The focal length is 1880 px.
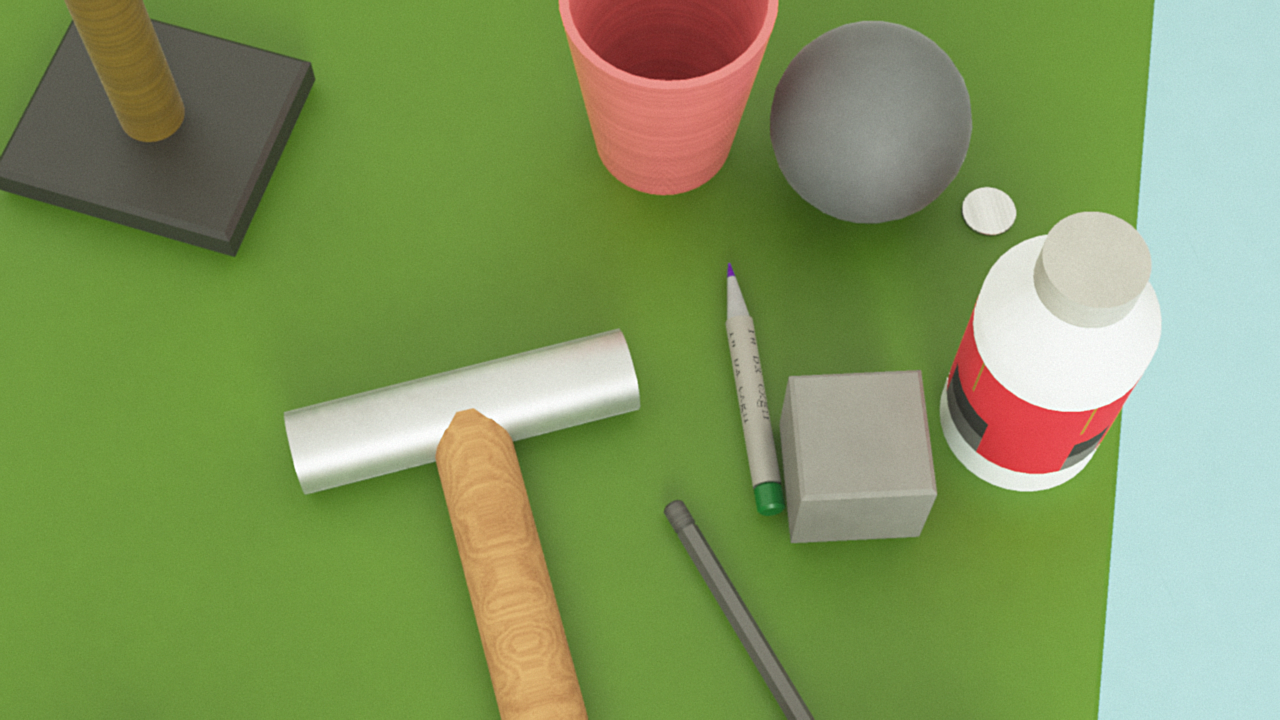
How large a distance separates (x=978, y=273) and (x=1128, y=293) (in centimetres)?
12.8

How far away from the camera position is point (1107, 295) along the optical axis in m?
0.514

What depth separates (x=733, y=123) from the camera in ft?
2.043

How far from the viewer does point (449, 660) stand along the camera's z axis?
58.4 cm

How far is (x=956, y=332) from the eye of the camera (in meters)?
0.632

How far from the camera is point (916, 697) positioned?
58.0cm

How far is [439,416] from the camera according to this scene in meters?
0.590

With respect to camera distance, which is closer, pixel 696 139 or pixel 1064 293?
pixel 1064 293

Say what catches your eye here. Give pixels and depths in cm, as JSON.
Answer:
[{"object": "bottle", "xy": [1051, 352], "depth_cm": 53.3}, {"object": "cube", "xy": [856, 456], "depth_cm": 56.9}]

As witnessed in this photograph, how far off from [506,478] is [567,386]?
0.036m

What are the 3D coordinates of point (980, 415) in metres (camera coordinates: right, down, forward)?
(0.104, 0.017, 0.578)

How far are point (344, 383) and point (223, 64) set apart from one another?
0.125 meters

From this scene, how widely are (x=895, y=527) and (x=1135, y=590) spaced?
0.784 m

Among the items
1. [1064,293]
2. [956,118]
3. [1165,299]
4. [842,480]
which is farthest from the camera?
[1165,299]

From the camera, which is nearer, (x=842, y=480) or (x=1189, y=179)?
(x=842, y=480)

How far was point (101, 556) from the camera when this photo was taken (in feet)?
1.958

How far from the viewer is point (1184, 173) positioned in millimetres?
1460

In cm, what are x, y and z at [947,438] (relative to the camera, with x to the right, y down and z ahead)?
(10.0, 2.6, 61.4)
